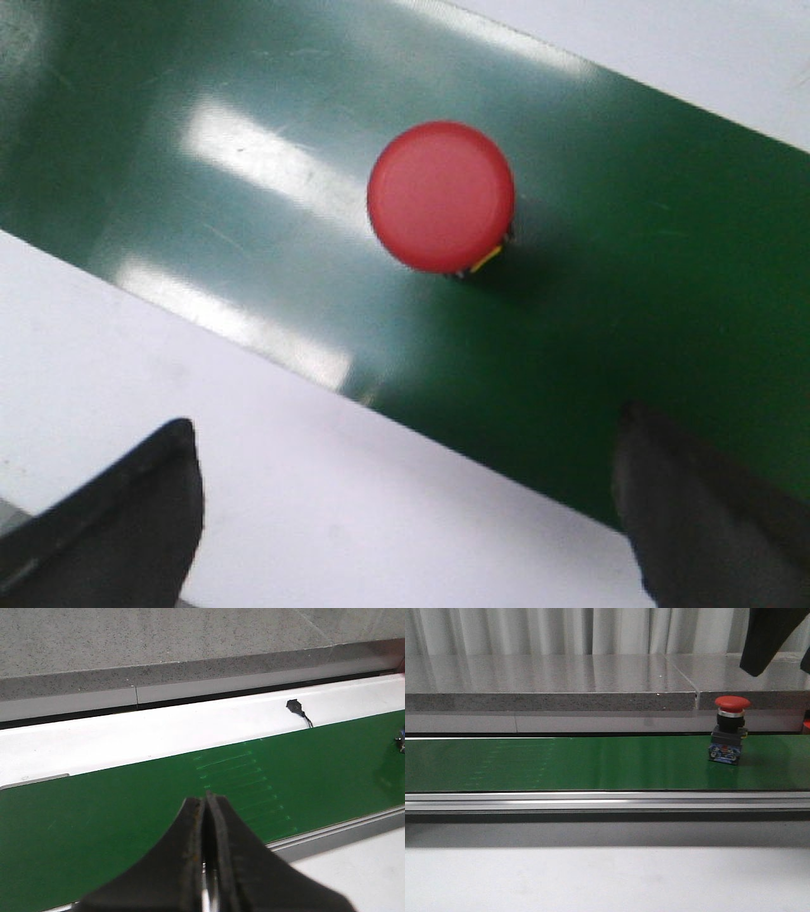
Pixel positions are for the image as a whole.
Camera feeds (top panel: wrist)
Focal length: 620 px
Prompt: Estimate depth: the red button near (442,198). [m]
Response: Roughly 0.123 meters.

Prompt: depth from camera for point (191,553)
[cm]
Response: Roughly 10.9 centimeters.

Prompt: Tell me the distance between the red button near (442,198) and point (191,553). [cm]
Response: Roughly 7.9 centimeters.

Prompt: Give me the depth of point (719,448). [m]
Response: Roughly 0.225 meters.

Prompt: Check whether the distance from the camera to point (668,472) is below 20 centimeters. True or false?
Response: True.

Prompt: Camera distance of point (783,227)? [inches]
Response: Roughly 8.6 inches.

